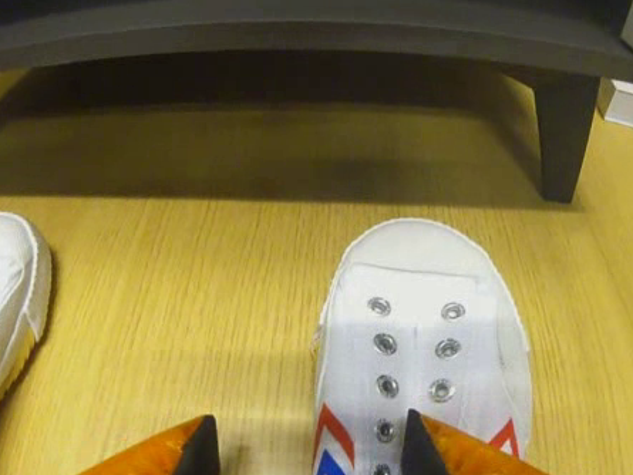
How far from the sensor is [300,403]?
170mm

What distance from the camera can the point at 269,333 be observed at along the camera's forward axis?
0.190m

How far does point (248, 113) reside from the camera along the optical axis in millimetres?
298

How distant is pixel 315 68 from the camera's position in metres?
0.342

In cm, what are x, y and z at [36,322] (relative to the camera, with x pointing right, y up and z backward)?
(-12.4, -4.3, -17.0)

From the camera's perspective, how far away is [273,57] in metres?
0.356

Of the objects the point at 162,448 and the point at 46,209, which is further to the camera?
the point at 46,209

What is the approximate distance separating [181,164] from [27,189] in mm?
106

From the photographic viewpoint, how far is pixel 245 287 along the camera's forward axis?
206mm

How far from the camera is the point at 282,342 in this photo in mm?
188

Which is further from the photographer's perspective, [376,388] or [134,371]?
[134,371]

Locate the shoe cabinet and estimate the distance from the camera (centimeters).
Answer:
(252, 19), 15.2 centimeters

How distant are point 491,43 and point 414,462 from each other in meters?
0.169

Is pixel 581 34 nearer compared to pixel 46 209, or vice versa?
pixel 581 34

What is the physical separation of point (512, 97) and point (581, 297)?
209mm

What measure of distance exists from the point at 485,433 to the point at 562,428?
6.4 centimetres

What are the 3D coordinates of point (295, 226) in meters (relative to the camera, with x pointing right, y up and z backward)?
(-0.011, 0.006, -0.232)

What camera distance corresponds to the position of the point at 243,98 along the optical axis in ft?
1.015
